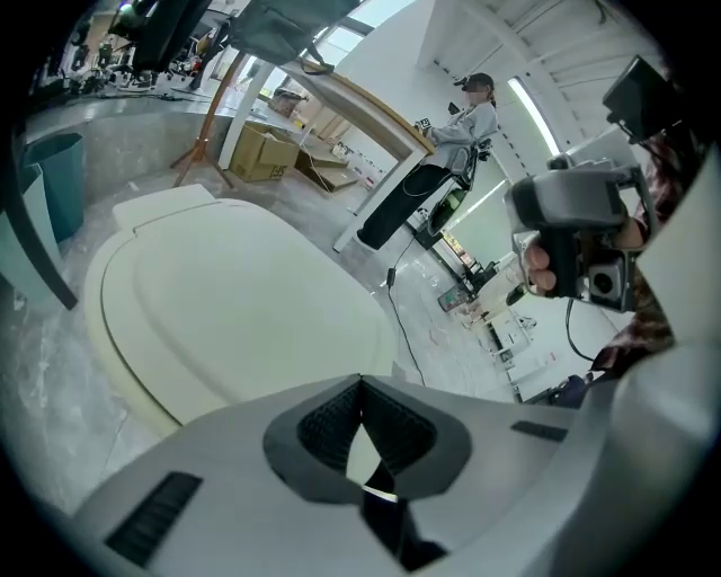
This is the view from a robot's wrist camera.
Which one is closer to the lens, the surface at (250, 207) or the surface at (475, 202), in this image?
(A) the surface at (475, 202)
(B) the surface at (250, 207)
(B) the surface at (250, 207)

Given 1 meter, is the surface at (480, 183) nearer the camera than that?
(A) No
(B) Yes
(A) No

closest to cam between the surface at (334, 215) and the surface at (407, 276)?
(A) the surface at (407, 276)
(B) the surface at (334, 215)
(B) the surface at (334, 215)

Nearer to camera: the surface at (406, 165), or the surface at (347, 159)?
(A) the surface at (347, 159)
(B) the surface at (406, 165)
(B) the surface at (406, 165)

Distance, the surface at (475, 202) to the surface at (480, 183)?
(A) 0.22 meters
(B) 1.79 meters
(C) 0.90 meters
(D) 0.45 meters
(D) 0.45 meters

